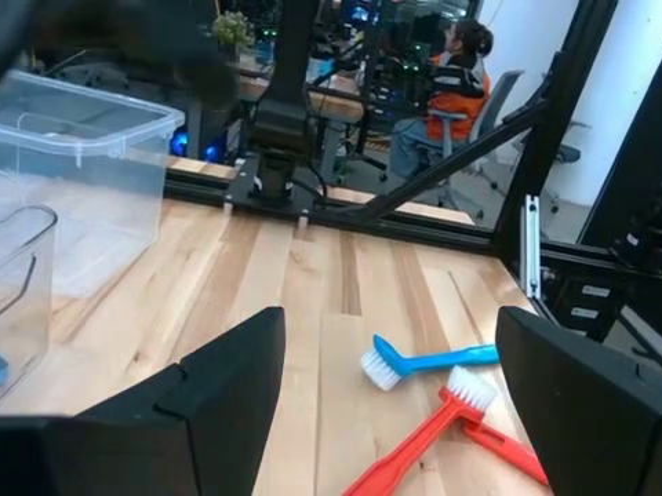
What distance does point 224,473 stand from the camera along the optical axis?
0.07 m

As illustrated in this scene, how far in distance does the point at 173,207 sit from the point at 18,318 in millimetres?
340

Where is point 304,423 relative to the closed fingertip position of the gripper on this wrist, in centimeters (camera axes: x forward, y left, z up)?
(21.7, 3.5, -10.8)

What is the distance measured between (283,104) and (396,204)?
207 mm

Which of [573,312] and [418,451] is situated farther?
[573,312]

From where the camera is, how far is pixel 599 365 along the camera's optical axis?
70mm

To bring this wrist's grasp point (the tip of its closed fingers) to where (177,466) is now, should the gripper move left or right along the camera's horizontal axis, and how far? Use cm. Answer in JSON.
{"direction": "left", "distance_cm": 3.5}

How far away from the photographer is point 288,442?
1.012 ft

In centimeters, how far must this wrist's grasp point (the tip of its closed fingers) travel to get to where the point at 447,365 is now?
31.8

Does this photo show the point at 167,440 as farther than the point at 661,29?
No

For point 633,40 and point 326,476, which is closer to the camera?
point 326,476

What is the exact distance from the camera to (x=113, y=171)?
384 mm

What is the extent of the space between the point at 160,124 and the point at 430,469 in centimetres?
37.4

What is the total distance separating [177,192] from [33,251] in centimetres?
36.5

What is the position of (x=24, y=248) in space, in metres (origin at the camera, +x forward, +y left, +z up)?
(0.277, 0.185, 0.000)

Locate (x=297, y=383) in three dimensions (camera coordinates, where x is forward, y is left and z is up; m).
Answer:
(0.363, 0.027, -0.110)

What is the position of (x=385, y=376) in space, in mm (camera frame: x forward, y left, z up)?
(377, -47, -110)

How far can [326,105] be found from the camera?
1.82 metres

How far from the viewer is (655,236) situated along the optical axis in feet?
2.15

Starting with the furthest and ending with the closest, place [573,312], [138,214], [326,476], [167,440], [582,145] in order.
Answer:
[582,145] → [573,312] → [138,214] → [326,476] → [167,440]

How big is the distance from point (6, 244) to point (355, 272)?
343mm

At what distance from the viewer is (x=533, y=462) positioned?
1.043 ft

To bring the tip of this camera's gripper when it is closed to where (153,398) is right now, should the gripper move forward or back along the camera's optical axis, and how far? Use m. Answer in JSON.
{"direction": "back", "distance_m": 0.045}

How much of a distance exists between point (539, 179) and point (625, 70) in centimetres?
341.8

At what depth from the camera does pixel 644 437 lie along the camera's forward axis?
5.8 cm

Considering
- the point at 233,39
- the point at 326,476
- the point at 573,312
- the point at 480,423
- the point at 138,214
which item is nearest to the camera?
the point at 326,476

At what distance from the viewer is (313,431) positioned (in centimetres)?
32.1
